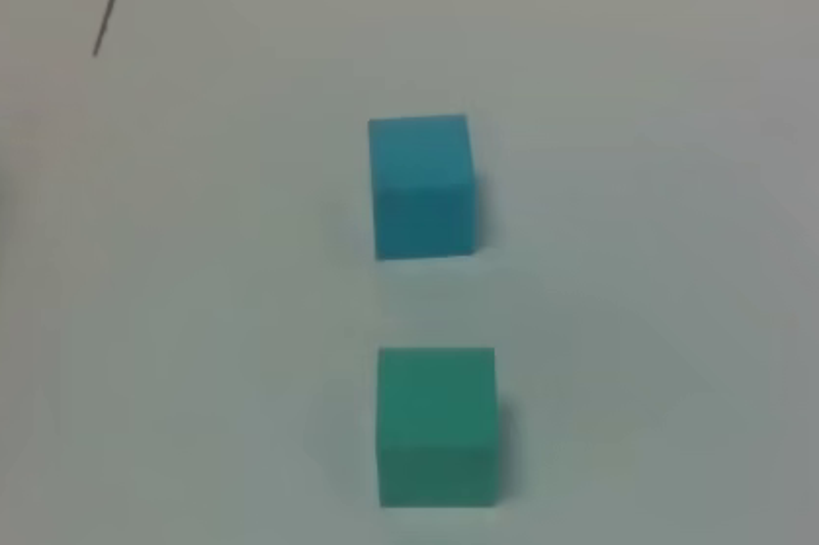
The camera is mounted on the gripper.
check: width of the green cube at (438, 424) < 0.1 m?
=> yes
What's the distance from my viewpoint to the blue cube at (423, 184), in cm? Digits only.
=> 45.6
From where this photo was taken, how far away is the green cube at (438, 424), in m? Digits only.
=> 0.390
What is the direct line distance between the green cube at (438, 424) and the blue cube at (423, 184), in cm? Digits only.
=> 11.2
